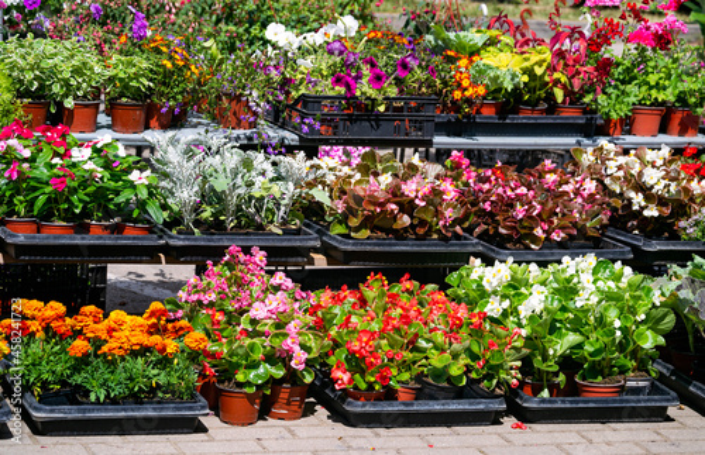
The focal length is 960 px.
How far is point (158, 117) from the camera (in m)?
5.008
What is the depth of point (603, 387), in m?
4.238
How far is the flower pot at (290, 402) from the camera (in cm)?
402.0
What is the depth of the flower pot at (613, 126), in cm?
595.3
